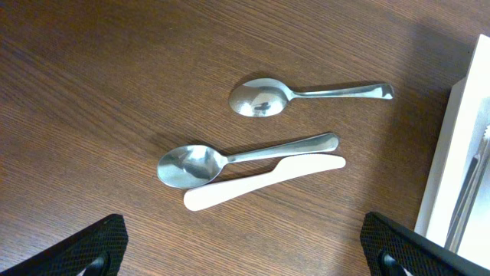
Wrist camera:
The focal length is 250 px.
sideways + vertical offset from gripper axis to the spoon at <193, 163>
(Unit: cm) left 5.1 cm, down 5.6 cm
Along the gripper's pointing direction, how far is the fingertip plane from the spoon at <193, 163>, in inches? around 5.4 in
